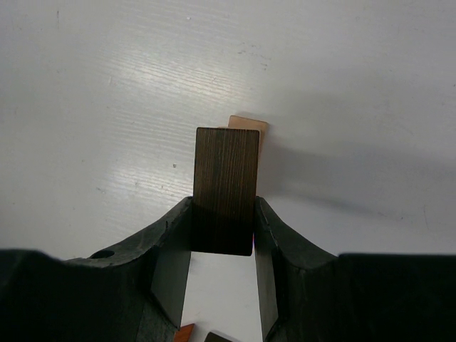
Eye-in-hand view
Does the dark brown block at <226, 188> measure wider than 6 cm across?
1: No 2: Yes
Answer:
1
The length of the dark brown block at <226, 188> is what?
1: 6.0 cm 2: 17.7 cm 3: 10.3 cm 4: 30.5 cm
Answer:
1
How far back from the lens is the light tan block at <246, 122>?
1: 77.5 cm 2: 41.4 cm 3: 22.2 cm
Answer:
3
